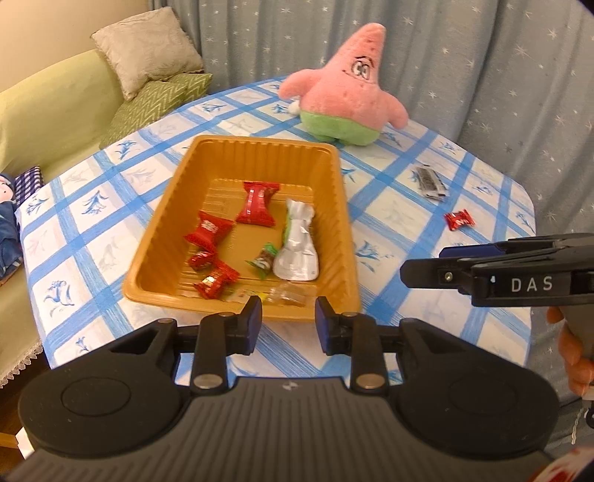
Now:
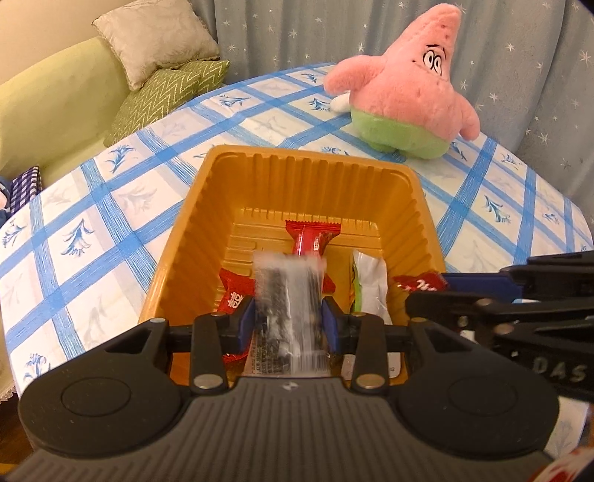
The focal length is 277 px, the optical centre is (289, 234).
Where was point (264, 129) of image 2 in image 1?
[236, 128]
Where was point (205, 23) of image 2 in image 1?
[191, 38]
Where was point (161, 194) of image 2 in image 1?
[159, 172]
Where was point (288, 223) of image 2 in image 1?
[244, 183]
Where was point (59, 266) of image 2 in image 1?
[80, 221]
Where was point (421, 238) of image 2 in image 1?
[332, 186]
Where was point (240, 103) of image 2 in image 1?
[218, 109]
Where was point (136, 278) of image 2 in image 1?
[140, 223]
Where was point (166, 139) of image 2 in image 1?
[161, 136]
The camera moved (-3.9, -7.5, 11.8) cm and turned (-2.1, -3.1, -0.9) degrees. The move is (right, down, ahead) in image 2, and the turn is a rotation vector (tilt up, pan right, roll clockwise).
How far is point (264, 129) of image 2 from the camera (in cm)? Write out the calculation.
In image 1: (236, 128)
Lens distortion: too large to triangulate
Depth by eye ≈ 39.8 cm
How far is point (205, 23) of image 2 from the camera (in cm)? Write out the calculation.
In image 1: (191, 38)
Lens distortion: too large to triangulate
Depth by eye ≈ 90.2 cm
